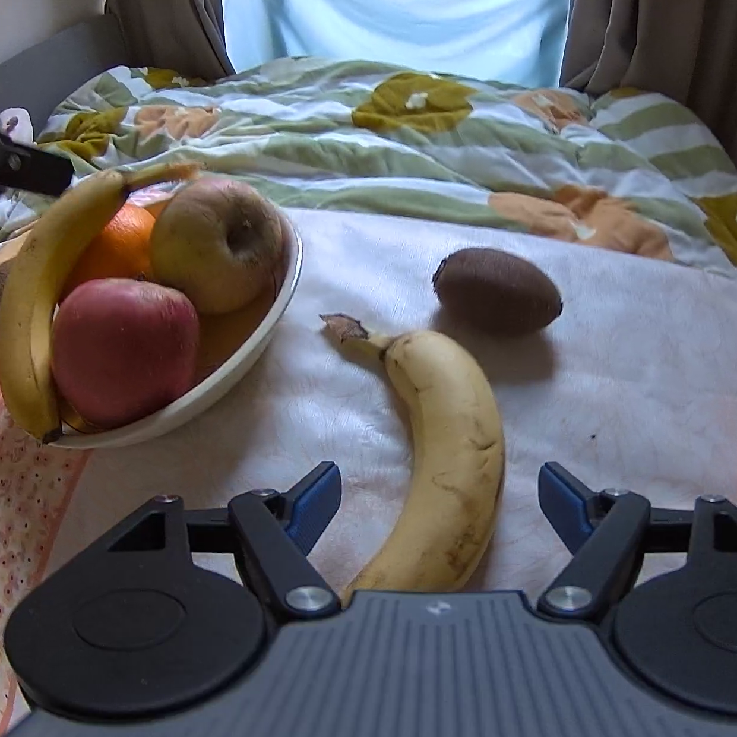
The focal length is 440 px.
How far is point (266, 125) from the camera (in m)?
0.79
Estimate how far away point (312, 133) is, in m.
0.77
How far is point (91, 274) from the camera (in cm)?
18.2
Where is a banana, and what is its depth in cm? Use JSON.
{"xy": [438, 540], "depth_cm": 11.7}
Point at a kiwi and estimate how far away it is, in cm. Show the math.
Position in the image: (494, 290)
Edge pixels: (438, 267), (556, 317)
Size in the image = √((556 − 438)² + (317 − 267)²) = 128 px
True size ≈ 6.6 cm
Distance = focal length × true size / size in the image = 440 × 6.6 / 128 = 22.7 cm
